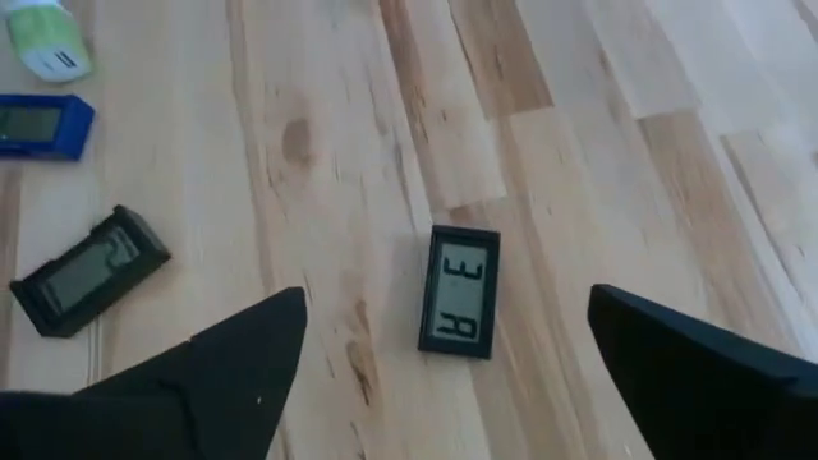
**Question:** Would a 190 millimeters advance of the TCP along its approach vector fall short of the digit display near (x=30, y=123)?
**Answer:** no

**Question:** In the wrist camera image, does the gripper need to move up or down to point straight at the digit display near (x=30, y=123)?
**Answer:** up

**Question:** left or right to line up w/ the digit display near (x=30, y=123)?
**Answer:** left

